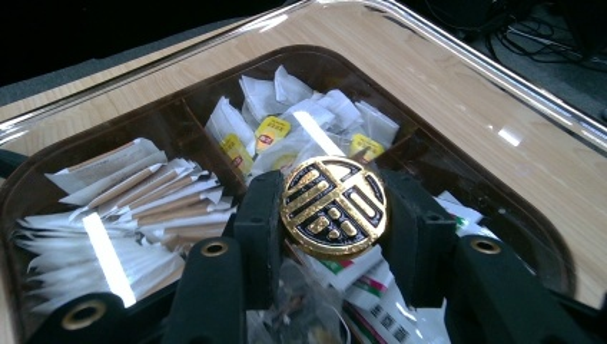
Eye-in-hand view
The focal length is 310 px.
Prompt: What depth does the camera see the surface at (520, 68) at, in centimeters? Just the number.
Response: 140.2

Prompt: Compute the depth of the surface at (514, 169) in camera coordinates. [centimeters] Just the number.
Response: 27.4

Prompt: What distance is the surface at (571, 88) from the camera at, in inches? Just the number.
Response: 52.5

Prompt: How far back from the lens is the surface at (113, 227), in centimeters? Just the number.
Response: 18.5

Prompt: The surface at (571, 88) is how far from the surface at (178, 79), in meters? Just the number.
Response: 1.657

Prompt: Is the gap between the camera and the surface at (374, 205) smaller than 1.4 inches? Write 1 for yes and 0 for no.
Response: 0

